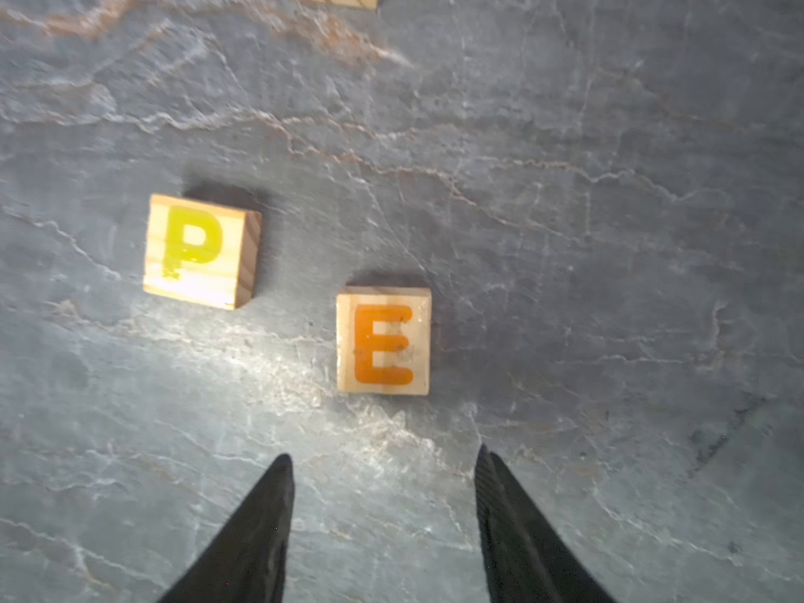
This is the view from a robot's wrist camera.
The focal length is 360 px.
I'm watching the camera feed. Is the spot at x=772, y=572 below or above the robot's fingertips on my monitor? below
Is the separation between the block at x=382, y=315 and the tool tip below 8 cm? yes
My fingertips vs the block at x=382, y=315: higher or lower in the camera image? lower
